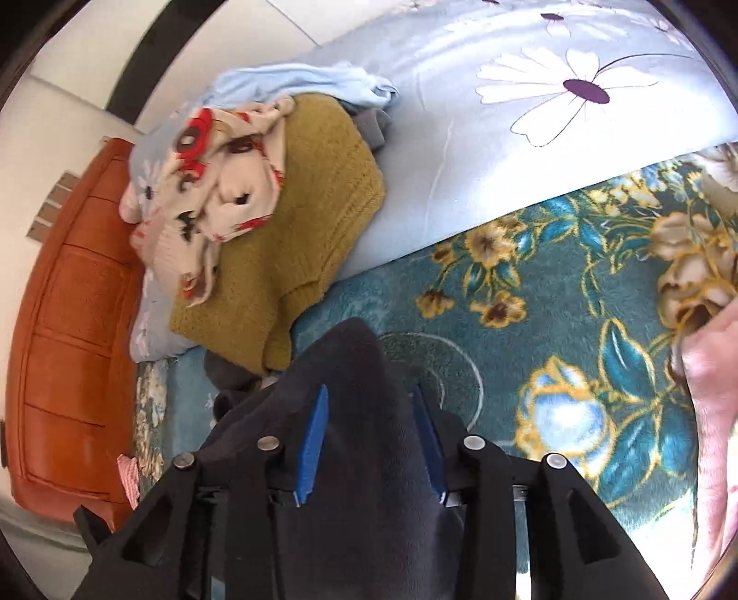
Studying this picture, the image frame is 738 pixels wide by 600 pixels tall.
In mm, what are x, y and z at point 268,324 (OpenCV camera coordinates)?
(-99, 7, 271)

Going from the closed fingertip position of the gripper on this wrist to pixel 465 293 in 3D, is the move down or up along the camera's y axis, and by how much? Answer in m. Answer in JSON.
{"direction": "up", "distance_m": 0.056}

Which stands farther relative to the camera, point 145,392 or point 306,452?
point 145,392

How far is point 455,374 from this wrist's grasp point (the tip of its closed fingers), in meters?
0.097

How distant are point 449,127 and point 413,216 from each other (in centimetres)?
9.9

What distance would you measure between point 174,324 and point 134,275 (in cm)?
96.4

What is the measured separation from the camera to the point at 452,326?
0.214 metres

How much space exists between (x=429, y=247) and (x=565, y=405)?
0.172 metres

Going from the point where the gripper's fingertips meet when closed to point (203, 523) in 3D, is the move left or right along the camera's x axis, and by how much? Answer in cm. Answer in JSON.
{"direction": "left", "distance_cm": 4.5}

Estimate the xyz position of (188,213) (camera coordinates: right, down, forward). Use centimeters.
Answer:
(-16.8, -9.7, 21.4)

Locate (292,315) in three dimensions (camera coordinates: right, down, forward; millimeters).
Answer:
(-81, -2, 299)

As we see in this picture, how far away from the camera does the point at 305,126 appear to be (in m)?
0.216

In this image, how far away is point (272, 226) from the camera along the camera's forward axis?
0.244 m

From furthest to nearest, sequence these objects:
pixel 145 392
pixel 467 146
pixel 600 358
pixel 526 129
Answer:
pixel 145 392 → pixel 467 146 → pixel 526 129 → pixel 600 358

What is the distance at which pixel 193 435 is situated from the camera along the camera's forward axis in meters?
0.419

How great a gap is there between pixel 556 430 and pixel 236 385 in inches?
13.13

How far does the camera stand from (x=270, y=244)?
9.86 inches

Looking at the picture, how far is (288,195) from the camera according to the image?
238mm

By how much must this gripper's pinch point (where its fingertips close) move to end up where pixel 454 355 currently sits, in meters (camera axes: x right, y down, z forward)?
(0.064, -0.008, 0.077)

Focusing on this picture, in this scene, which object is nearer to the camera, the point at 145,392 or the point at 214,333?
the point at 214,333

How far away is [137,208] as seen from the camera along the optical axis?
0.783 m

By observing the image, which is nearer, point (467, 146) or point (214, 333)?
point (467, 146)

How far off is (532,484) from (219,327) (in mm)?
297

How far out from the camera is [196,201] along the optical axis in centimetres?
20.9

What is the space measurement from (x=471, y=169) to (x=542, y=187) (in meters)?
0.059

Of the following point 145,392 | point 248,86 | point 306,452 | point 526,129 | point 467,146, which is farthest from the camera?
point 145,392

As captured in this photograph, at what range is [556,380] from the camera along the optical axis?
15.7cm
